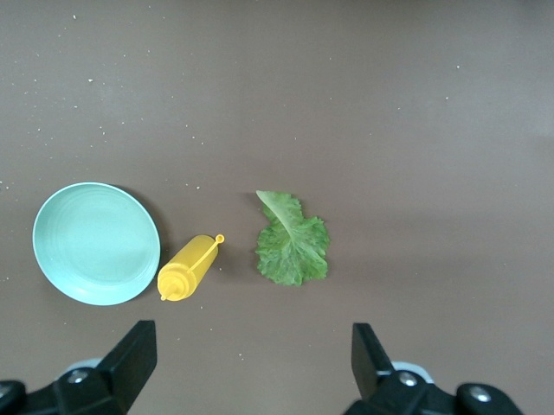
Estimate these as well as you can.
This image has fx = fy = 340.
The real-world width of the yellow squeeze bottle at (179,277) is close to 4.6 cm.
